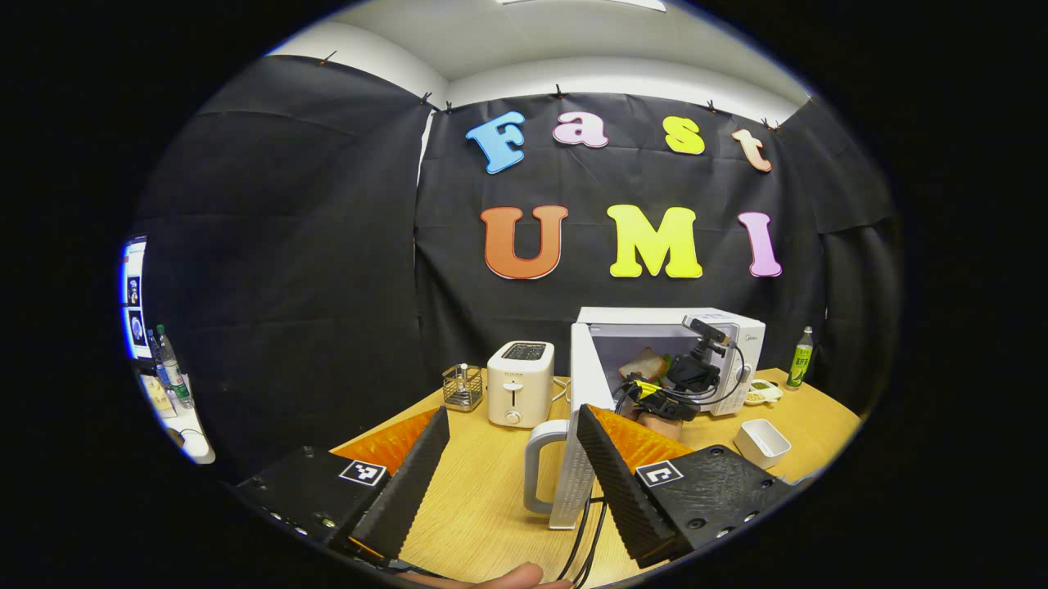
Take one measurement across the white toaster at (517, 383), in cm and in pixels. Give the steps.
True size ~ 12.3 cm
Opposite edges: (487, 383), (552, 385)
Apparent size = sqrt((552 - 487)**2 + (385 - 383)**2) = 65 px
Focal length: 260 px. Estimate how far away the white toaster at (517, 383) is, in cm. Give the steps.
Distance from the camera = focal length * true size / apparent size = 260 * 12.3 / 65 = 49.2 cm
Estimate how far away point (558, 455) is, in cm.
35.9
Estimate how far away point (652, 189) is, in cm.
78.5
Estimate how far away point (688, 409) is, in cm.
28.6
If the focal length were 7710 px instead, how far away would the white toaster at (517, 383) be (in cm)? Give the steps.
Distance from the camera = focal length * true size / apparent size = 7710 * 12.3 / 65 = 1459.0 cm
